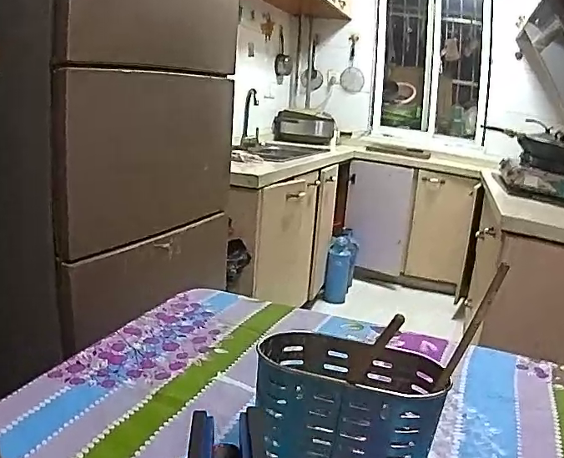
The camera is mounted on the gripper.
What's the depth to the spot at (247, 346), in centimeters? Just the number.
70.1

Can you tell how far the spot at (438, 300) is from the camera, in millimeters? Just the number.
2999

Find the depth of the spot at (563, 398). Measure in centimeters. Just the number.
61.1

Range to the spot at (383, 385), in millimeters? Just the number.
426

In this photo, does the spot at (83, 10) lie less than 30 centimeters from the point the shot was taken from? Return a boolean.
False

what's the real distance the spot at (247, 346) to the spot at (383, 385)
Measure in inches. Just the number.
12.1

